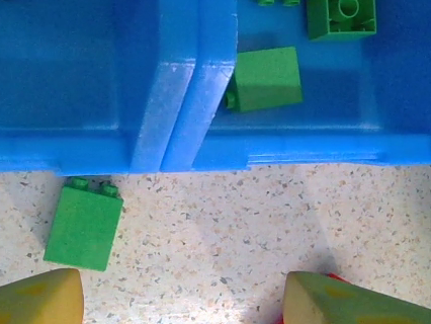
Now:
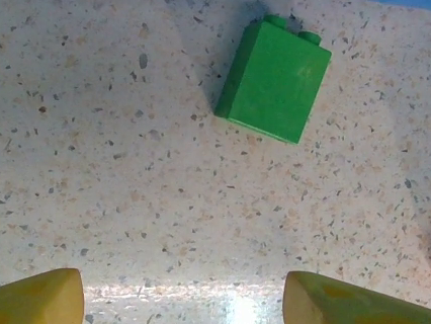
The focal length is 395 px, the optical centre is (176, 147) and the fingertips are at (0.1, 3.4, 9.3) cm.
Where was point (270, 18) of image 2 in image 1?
[72, 180]
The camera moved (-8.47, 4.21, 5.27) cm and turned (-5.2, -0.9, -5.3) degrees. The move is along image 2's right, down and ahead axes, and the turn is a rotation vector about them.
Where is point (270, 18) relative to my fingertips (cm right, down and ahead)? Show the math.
Same point in image 1: (72, 180)
Lens distortion: small
With the camera's turn undone = (72, 180) rotated by (5.2, 0.9, 5.3) degrees = (78, 135)
Parallax in x = 78 - 270 = -192 px
Pixels from centre = 78 - 176 = -98 px
Depth = (focal length * move right - pixels from centre * move ahead) / parallax = (395 * (-8.47) - (-98) * 5.27) / (-192) = (-3345.65 - (-516.46)) / (-192) = -2829.19 / (-192) = 14.7 cm
Right of the camera = (x - centre x) * depth / focal length = (270 - 176) * 14.7 / 395 = 3.5 cm
Down from the camera = (y - centre y) * depth / focal length = (18 - 147) * 14.7 / 395 = -4.8 cm
Offset = (right, down, depth) - fingertips = (3.5, -4.8, 14.7) - (0.1, 3.4, 9.3) = (3.4, -8.2, 5.4) cm
Is that point where the fingertips would close? no
